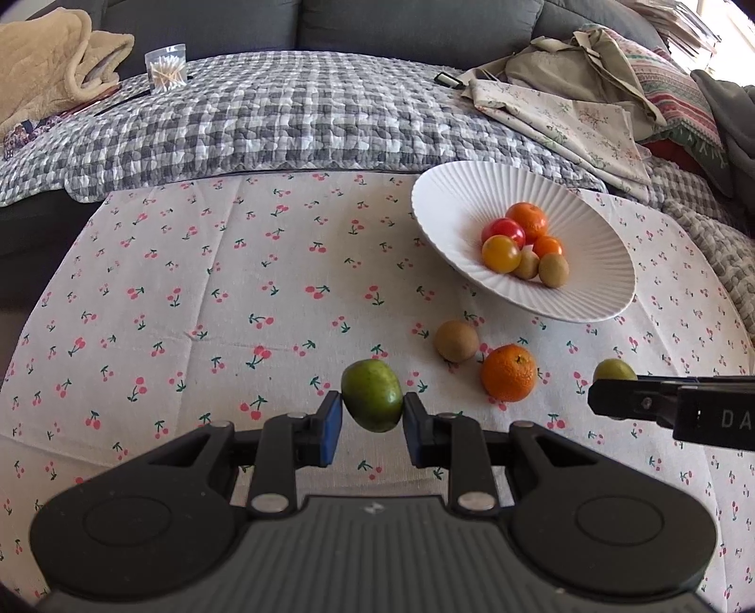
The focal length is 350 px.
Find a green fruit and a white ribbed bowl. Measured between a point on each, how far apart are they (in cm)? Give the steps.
Green fruit: pixel (371, 390), depth ≈ 14.6 cm
White ribbed bowl: pixel (457, 196), depth ≈ 31.5 cm
Difference in the image plane ≈ 16.7 cm
Depth difference = 31.5 - 14.6 = 16.9 cm
Straight-line distance = √(difference in the image plane² + depth difference²) = √(16.7² + 16.9²) = 23.8 cm
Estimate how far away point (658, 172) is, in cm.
42.5
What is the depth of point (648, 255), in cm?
33.8
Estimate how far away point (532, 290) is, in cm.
25.3
